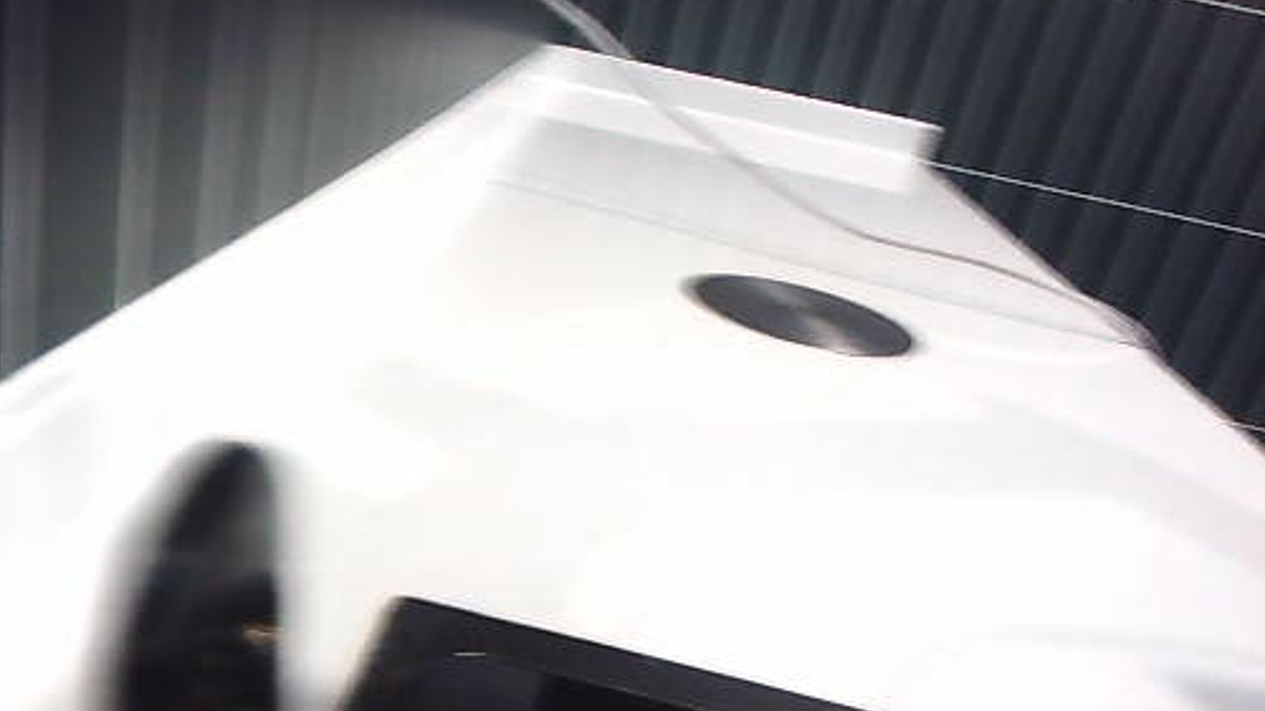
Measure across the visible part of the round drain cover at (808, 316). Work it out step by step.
Actual span ≈ 15.6 cm
Edge pixels: (688, 286), (912, 342)
Apparent span = √((912 − 688)² + (342 − 286)²) = 231 px
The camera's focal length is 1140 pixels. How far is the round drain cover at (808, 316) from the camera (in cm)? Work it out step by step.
Distance = focal length × actual span ÷ apparent span = 1140 × 15.6 ÷ 231 = 77.0 cm
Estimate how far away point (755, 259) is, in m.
0.920
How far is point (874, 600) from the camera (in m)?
0.438
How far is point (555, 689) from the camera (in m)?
0.344
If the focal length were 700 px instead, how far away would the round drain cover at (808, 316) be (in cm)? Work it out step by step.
Distance = focal length × actual span ÷ apparent span = 700 × 15.6 ÷ 231 = 47.3 cm
